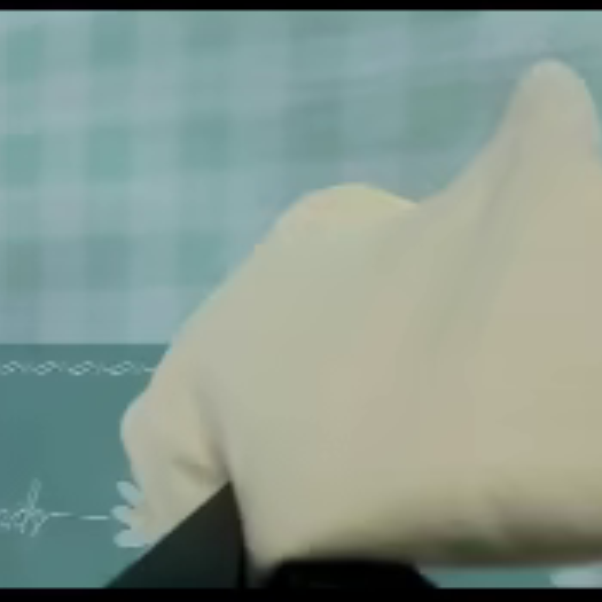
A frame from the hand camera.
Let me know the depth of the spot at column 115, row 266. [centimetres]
Around 59.0 centimetres
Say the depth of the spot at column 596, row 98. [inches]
Around 18.5 inches
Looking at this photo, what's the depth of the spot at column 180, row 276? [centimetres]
Around 57.0 centimetres
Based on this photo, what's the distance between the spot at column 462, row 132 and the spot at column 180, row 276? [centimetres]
Around 21.8 centimetres
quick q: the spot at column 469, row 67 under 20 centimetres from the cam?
No
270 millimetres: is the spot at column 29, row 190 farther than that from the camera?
Yes
